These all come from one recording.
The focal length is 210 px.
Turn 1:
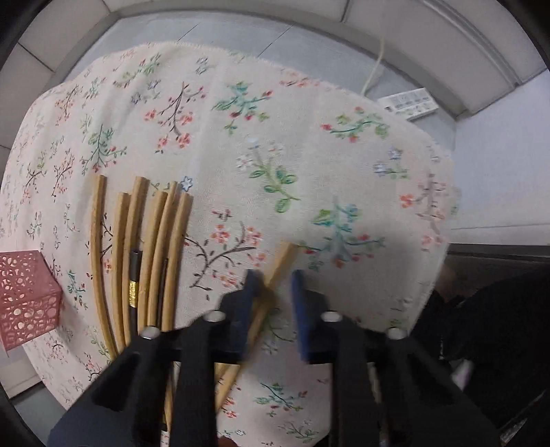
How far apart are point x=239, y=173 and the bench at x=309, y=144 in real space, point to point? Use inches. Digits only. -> 1.9
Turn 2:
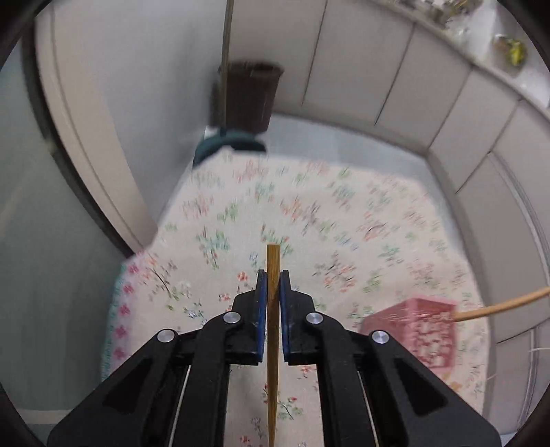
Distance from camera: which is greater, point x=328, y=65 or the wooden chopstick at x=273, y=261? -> point x=328, y=65
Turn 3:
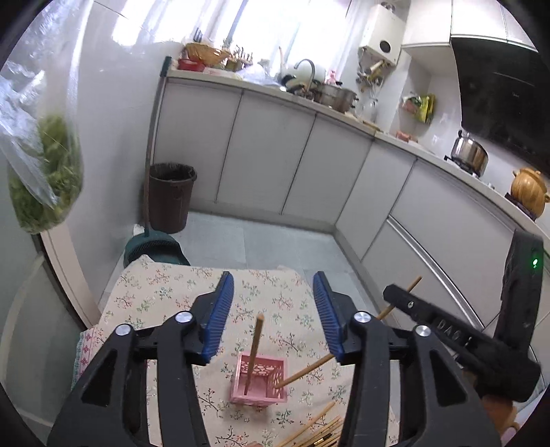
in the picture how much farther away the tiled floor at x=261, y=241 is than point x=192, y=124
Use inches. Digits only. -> 9.9
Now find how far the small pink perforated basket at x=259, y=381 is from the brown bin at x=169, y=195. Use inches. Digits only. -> 32.2
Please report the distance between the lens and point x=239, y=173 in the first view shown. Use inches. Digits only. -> 5.1
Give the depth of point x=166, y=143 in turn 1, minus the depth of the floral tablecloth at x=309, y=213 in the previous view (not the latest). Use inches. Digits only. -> -7.9
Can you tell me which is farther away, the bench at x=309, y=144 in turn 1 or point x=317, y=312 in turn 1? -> bench at x=309, y=144 in turn 1
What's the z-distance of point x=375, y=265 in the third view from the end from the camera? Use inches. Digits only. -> 5.0
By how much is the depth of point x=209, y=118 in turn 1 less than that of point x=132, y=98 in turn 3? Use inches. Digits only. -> 15.8
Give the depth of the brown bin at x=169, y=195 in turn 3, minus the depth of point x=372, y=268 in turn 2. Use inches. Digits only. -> 22.4
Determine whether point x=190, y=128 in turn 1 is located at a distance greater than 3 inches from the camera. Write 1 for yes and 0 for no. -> 1
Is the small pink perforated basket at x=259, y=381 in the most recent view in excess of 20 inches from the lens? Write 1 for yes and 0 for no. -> 0
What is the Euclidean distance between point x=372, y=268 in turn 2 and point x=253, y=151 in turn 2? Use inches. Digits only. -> 24.0
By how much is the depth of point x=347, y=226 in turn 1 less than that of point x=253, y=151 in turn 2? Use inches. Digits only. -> 24.4
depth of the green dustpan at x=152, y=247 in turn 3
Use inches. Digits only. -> 30.7
